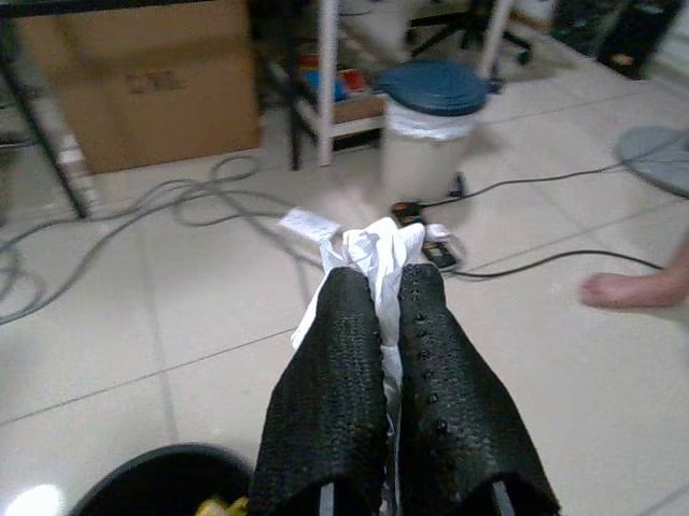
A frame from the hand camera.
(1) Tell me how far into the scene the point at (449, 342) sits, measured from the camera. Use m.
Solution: 0.065 m
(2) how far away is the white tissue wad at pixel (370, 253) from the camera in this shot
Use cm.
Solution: 9.0 cm
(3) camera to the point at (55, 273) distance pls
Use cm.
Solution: 99.7 cm
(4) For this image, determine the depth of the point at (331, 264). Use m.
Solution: 0.099 m
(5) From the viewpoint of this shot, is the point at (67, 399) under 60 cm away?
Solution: no
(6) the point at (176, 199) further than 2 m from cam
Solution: no
